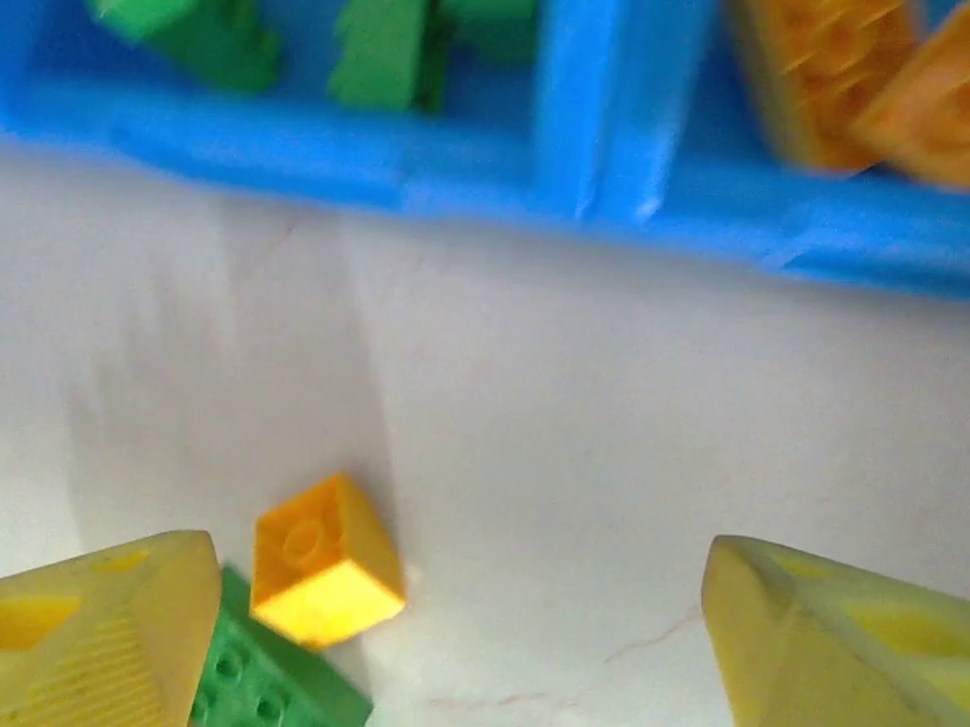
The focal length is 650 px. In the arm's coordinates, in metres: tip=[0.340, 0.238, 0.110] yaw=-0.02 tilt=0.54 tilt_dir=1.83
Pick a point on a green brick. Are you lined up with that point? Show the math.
Green brick: pixel (262, 681)
Where the gripper would land: (515, 466)
Error right in the picture: about -0.069 m
Error up in the picture: about -0.059 m
Picture right, in the arm's axes = (cos(yaw), sin(yaw)) = (cos(-0.02), sin(-0.02)) = (1.000, -0.020)
Picture up, in the arm's axes = (-sin(yaw), cos(yaw)) = (0.020, 1.000)
Move = error right * picture right + error up * picture up = -0.069 * (1.000, -0.020) + (-0.059) * (0.020, 1.000) = (-0.070, -0.058) m
New position = tip + move = (0.340, 0.238) + (-0.070, -0.058) = (0.270, 0.180) m
Distance to move = sqrt((-0.070)^2 + (-0.058)^2) = 0.091 m
Lined up (within 0.02 m)? 0.091 >= 0.02, so no
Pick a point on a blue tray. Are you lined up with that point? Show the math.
Blue tray: pixel (626, 138)
Where the gripper would land: (515, 466)
Error right in the picture: about 0.026 m
Error up in the picture: about 0.070 m
Picture right, in the arm's axes = (cos(yaw), sin(yaw)) = (cos(-0.02), sin(-0.02)) = (1.000, -0.020)
Picture up, in the arm's axes = (-sin(yaw), cos(yaw)) = (0.020, 1.000)
Move = error right * picture right + error up * picture up = 0.026 * (1.000, -0.020) + 0.070 * (0.020, 1.000) = (0.027, 0.069) m
New position = tip + move = (0.340, 0.238) + (0.027, 0.069) = (0.367, 0.307) m
Distance to move = sqrt(0.027^2 + 0.069^2) = 0.074 m
Lined up (within 0.02 m)? 0.074 >= 0.02, so no
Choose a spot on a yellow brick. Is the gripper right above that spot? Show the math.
Yellow brick: pixel (328, 570)
Where the gripper would land: (515, 466)
Error right in the picture: about -0.046 m
Error up in the picture: about -0.024 m
Picture right, in the arm's axes = (cos(yaw), sin(yaw)) = (cos(-0.02), sin(-0.02)) = (1.000, -0.020)
Picture up, in the arm's axes = (-sin(yaw), cos(yaw)) = (0.020, 1.000)
Move = error right * picture right + error up * picture up = -0.046 * (1.000, -0.020) + (-0.024) * (0.020, 1.000) = (-0.046, -0.023) m
New position = tip + move = (0.340, 0.238) + (-0.046, -0.023) = (0.294, 0.215) m
Distance to move = sqrt((-0.046)^2 + (-0.023)^2) = 0.051 m
Lined up (within 0.02 m)? 0.051 >= 0.02, so no
